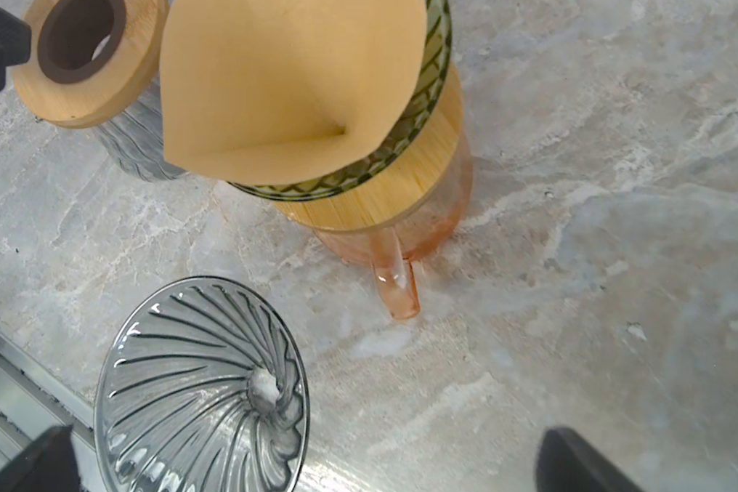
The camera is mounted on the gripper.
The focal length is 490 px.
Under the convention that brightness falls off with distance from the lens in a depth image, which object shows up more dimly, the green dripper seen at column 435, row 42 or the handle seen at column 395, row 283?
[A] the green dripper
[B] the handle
B
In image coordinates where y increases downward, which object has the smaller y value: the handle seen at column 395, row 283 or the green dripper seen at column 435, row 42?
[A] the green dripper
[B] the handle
A
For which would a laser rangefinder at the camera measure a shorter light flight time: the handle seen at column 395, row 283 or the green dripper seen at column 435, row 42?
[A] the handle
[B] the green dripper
B
